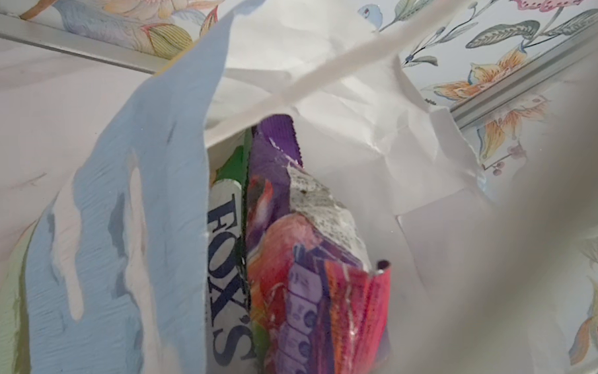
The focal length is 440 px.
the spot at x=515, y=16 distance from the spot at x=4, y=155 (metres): 0.709
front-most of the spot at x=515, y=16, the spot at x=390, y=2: spot at x=390, y=2
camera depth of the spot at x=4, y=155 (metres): 0.310
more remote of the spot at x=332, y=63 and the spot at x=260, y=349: spot at x=332, y=63
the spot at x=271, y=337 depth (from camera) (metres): 0.148
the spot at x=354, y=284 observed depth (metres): 0.141
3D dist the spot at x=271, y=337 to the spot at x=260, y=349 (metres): 0.006
